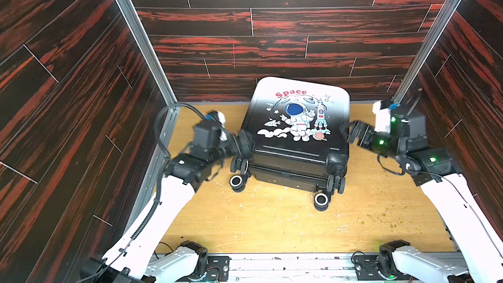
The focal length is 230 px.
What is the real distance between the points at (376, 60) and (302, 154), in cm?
61.2
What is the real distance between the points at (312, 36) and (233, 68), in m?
0.38
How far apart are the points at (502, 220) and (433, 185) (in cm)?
45.5
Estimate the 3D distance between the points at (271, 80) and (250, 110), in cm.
19.1
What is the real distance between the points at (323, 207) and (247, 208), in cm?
28.6
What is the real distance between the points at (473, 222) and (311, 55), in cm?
80.3
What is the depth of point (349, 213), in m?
0.87
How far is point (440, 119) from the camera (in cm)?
91.8
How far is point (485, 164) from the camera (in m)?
0.73
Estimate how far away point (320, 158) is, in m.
0.75
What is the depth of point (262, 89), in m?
0.96
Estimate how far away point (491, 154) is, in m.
0.71
